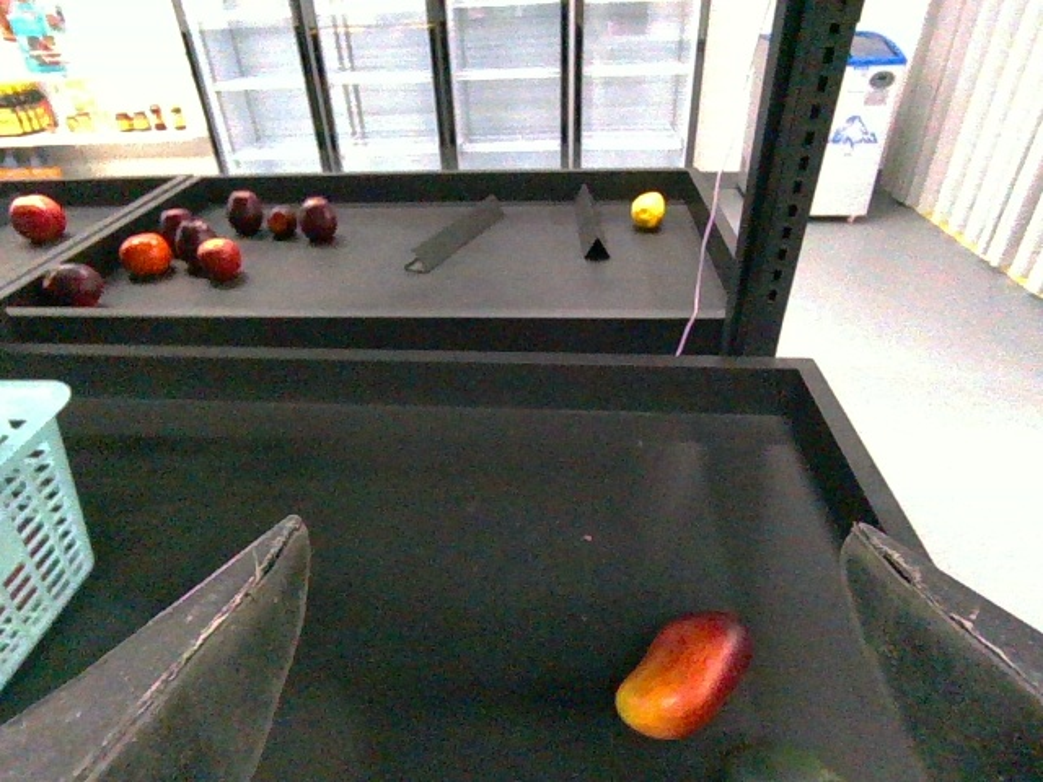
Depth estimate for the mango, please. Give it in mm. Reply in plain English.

Seen from the camera, the mango lies at a depth of 460 millimetres.

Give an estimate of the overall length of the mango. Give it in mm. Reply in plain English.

Physically, the mango is about 114 millimetres in length.

